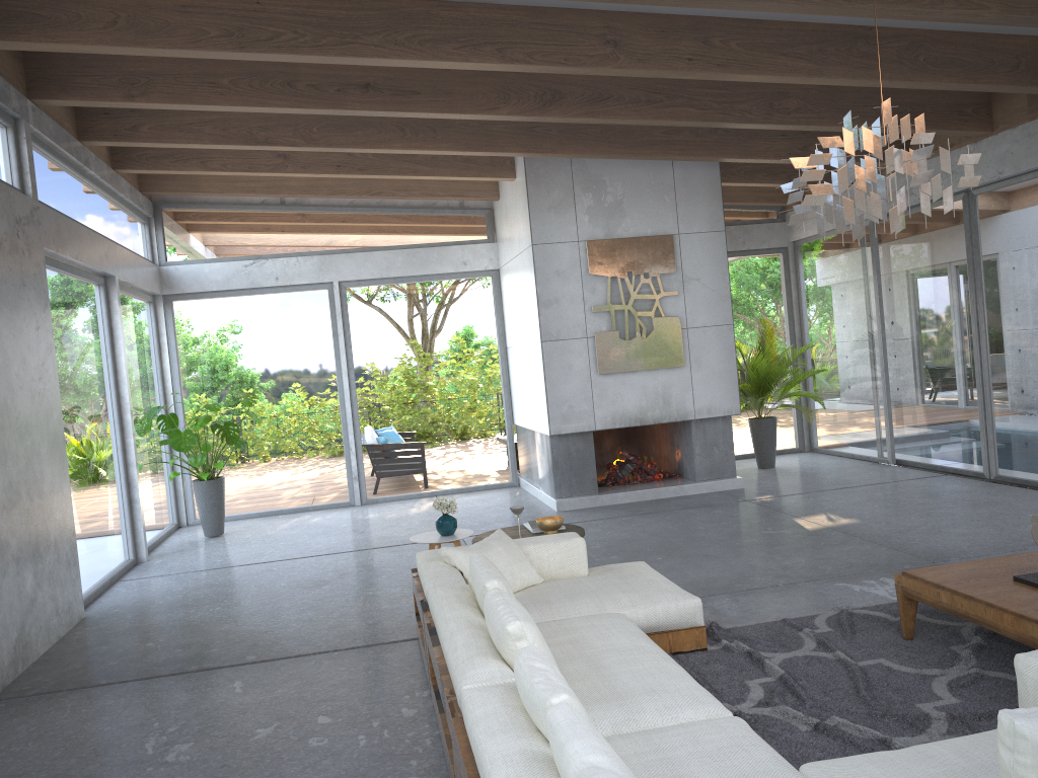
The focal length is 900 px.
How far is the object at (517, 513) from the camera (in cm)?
555.3
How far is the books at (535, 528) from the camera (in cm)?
594.1
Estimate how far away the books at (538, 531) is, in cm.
594.2
